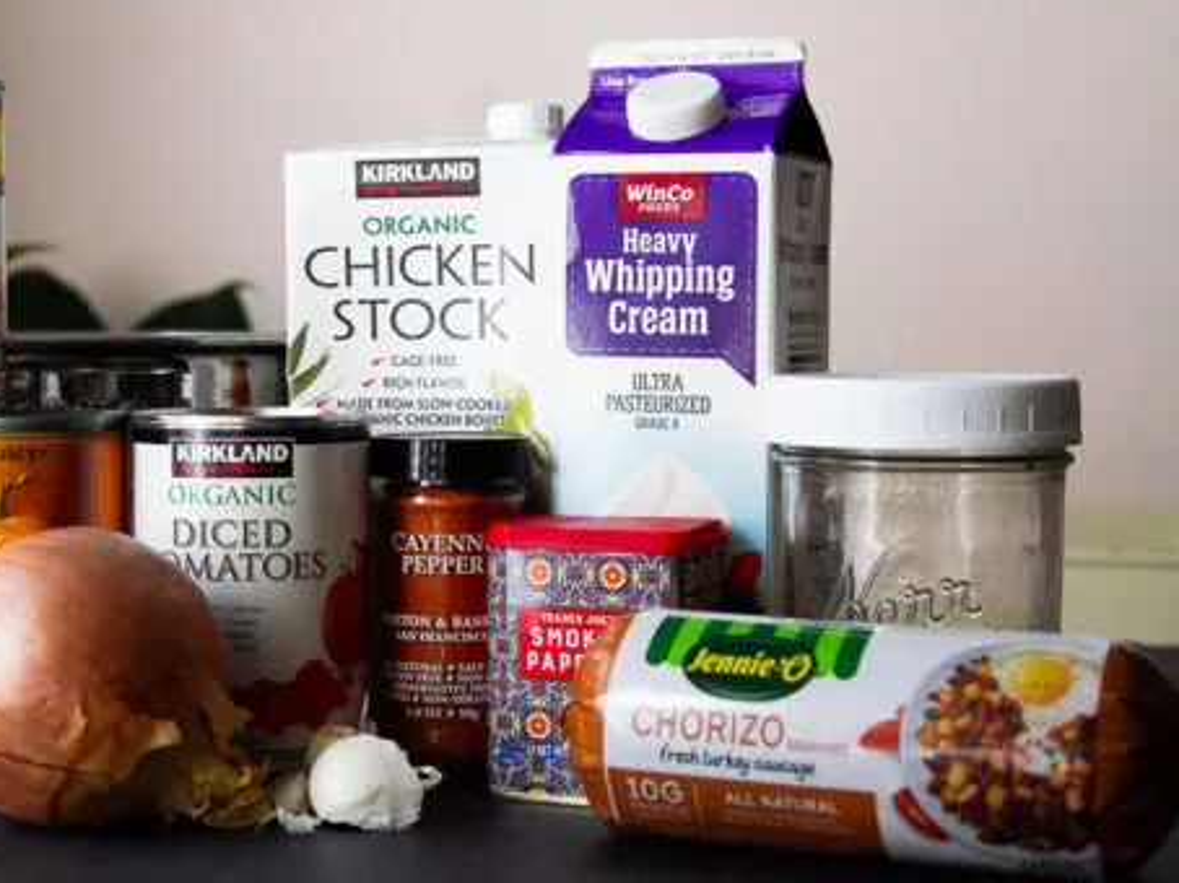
the yellow onion distance to camera (millimeters):
940
depth to the cayenne pepper spice jar seen at <437, 588> (millimeters):
1025
the cayenne pepper spice jar seen at <437, 588> maximum length (millimeters):
101
distance the cayenne pepper spice jar seen at <437, 588> to the yellow onion seen at <86, 686> (millimeters):
134
